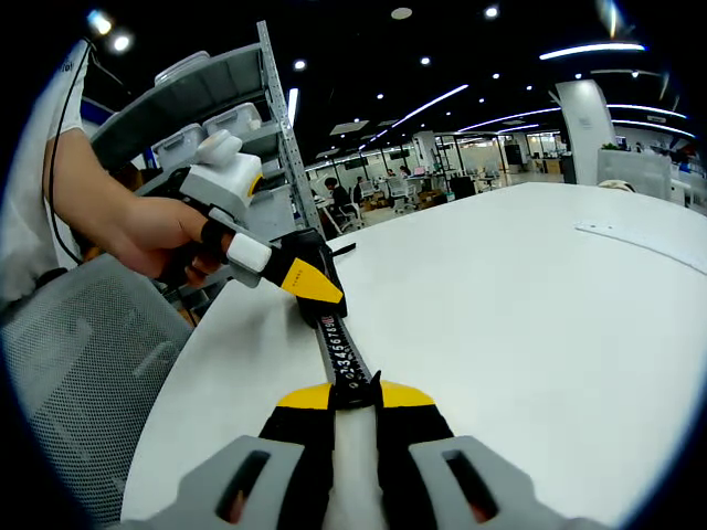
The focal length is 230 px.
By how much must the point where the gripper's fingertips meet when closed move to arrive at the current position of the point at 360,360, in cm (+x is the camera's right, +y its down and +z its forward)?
(-0.2, -0.6, 1.5)

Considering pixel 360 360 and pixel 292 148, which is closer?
pixel 360 360

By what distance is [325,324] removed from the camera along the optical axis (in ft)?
0.618

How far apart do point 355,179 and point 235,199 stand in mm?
5775

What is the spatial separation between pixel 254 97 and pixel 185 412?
5.907ft

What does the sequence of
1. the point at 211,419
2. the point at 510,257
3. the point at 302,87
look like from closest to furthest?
the point at 211,419 → the point at 510,257 → the point at 302,87

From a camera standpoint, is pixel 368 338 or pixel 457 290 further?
pixel 457 290

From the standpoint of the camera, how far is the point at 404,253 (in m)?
0.334

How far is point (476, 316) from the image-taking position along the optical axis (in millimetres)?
158

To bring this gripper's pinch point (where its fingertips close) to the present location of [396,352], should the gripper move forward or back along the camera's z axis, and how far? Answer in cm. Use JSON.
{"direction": "forward", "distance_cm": 2.7}

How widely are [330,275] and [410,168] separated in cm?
604.9

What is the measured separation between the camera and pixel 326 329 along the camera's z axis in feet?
0.595

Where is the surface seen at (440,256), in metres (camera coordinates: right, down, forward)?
(0.106, -0.020, 0.285)

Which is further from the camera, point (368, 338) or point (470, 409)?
point (368, 338)

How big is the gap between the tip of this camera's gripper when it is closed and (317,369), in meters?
0.046

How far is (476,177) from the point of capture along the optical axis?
183.41 inches

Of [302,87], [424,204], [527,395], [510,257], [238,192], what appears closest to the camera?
[527,395]

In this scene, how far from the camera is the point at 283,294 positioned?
321 mm

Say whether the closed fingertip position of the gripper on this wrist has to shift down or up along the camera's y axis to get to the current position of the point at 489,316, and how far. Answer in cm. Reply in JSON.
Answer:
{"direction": "up", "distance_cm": 2.9}

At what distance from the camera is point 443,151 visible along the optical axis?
16.415 feet

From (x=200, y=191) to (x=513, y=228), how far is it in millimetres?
415

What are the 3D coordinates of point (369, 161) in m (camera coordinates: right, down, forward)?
(0.308, -2.828, 5.492)

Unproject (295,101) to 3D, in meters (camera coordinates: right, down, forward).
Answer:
(-0.938, -2.601, 2.753)

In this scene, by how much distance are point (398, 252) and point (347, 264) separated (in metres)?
0.080

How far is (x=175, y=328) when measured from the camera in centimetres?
26.5

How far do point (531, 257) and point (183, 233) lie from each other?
0.348m

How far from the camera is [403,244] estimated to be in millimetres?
375
